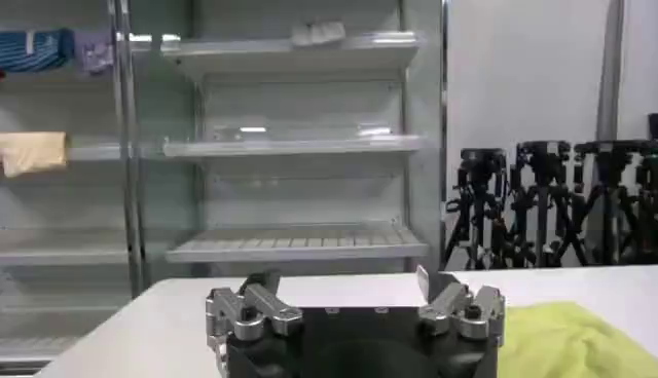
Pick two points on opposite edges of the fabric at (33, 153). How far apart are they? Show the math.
Real size ~ 13.3 cm
Edge pixels: (32, 133), (34, 172)
Size in the image = sqrt((34 - 32)**2 + (172 - 133)**2) = 39 px
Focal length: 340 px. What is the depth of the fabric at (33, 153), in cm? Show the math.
Distance = focal length * real size / size in the image = 340 * 13.3 / 39 = 115.9 cm
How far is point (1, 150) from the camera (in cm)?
115.3
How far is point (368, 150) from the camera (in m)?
1.143
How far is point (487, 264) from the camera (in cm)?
121.7
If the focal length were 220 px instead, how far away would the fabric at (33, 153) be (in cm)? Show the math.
Distance = focal length * real size / size in the image = 220 * 13.3 / 39 = 75.0 cm
